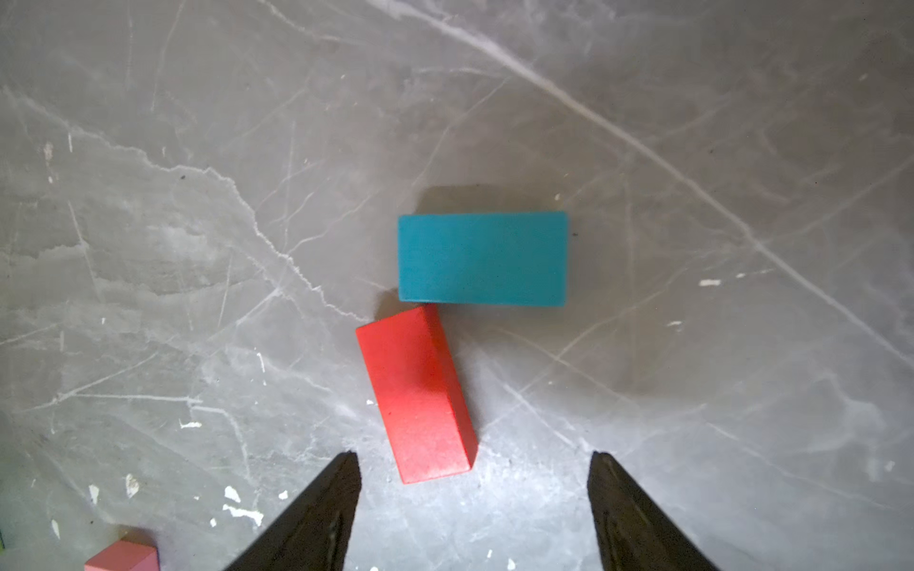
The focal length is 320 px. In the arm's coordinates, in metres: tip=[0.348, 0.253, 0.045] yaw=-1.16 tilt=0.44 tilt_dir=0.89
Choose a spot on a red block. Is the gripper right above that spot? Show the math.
Red block: at (419, 394)
Spot straight below the gripper: (487, 412)
Error right in the image ≈ -0.023 m
Error up in the image ≈ 0.011 m
Image right, in the arm's axes = (cos(yaw), sin(yaw)) = (cos(-1.16), sin(-1.16)) = (0.399, -0.917)
Image up, in the arm's axes = (-sin(yaw), cos(yaw)) = (0.917, 0.399)
Move = error right · image right + error up · image up = -0.023 · (0.399, -0.917) + 0.011 · (0.917, 0.399) = (0.001, 0.025) m
New position = tip + move = (0.348, 0.253) + (0.001, 0.025) = (0.349, 0.278) m
Distance to move = √(0.001² + 0.025²) = 0.025 m
Lined up (within 0.02 m)? 0.025 ≥ 0.02, so no
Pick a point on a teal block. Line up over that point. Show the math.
Teal block: at (482, 256)
Spot straight below the gripper: (487, 412)
Error right in the image ≈ 0.000 m
Error up in the image ≈ 0.059 m
Image right, in the arm's axes = (cos(yaw), sin(yaw)) = (cos(-1.16), sin(-1.16)) = (0.399, -0.917)
Image up, in the arm's axes = (-sin(yaw), cos(yaw)) = (0.917, 0.399)
Move = error right · image right + error up · image up = 0.000 · (0.399, -0.917) + 0.059 · (0.917, 0.399) = (0.054, 0.024) m
New position = tip + move = (0.348, 0.253) + (0.054, 0.024) = (0.402, 0.277) m
Distance to move = √(0.054² + 0.024²) = 0.059 m
Lined up to begin with (within 0.02 m)? 0.059 ≥ 0.02, so no
